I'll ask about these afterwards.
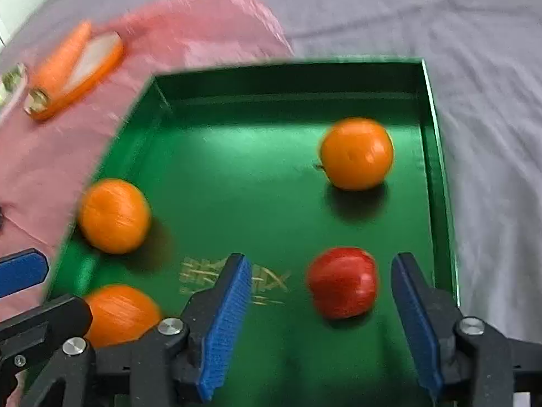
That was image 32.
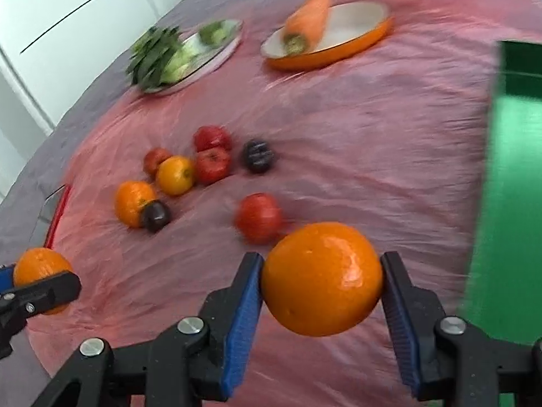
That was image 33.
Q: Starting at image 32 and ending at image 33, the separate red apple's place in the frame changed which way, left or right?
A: left
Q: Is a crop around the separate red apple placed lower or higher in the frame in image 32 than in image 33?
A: lower
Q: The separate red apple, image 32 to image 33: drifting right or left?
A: left
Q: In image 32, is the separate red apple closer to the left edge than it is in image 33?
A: no
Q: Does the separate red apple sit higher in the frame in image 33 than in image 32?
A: yes
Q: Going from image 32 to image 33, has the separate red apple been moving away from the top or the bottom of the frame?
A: the bottom
